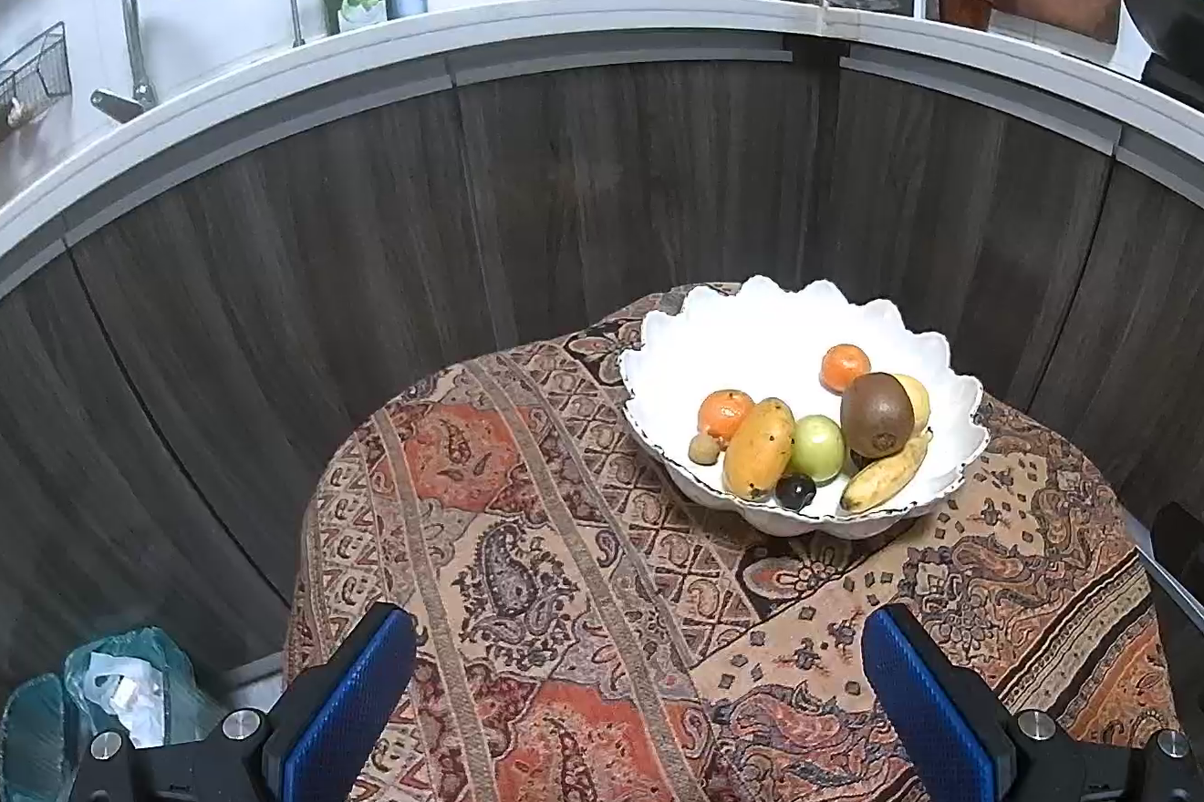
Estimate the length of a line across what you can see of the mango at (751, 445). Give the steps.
True size ≈ 4.4 cm
Edges: (731, 435), (788, 464)
Apparent size = √((788 − 731)² + (464 − 435)²) = 64 px
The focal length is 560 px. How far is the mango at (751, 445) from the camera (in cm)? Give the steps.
Depth = focal length × true size ÷ apparent size = 560 × 4.4 ÷ 64 = 38.5 cm
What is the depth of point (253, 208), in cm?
37.5
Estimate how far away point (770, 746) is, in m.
0.271
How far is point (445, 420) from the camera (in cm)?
47.3
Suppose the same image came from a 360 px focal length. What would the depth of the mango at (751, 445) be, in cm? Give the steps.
Depth = focal length × true size ÷ apparent size = 360 × 4.4 ÷ 64 = 24.8 cm
